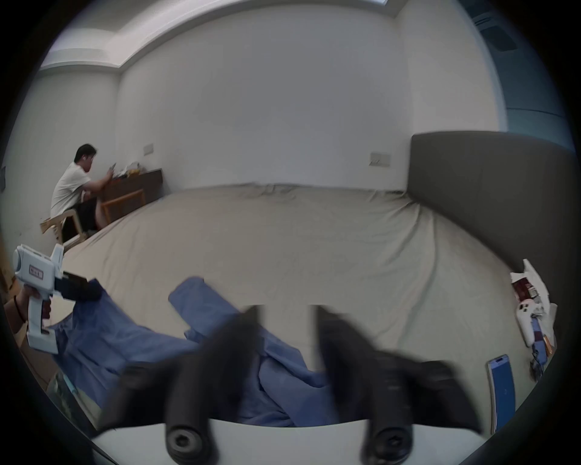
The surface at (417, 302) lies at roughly twenty-six centimetres from the camera.
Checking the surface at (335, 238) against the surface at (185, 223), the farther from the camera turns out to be the surface at (185, 223).
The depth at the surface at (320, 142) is one hundred fifteen centimetres.
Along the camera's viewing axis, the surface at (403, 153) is one hundred eight centimetres out.
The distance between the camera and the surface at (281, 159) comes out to one hundred twenty-three centimetres.
